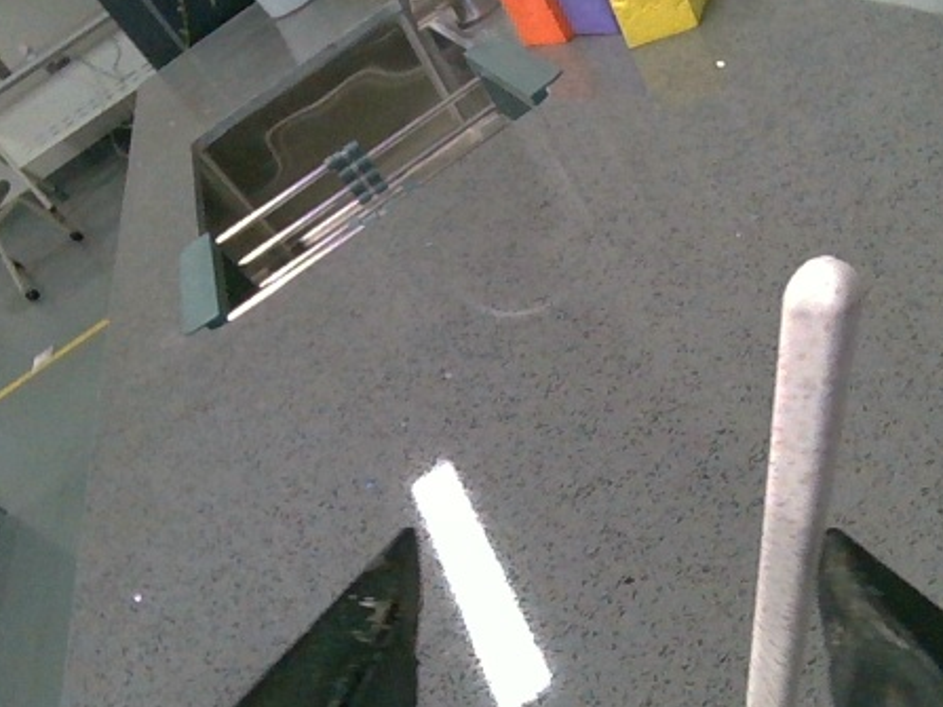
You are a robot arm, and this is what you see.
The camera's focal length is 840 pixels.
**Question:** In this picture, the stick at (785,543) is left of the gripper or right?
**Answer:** Right.

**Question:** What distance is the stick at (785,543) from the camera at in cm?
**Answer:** 9.1 cm.

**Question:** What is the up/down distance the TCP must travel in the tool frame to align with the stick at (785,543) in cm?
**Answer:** Up 0.7 cm.

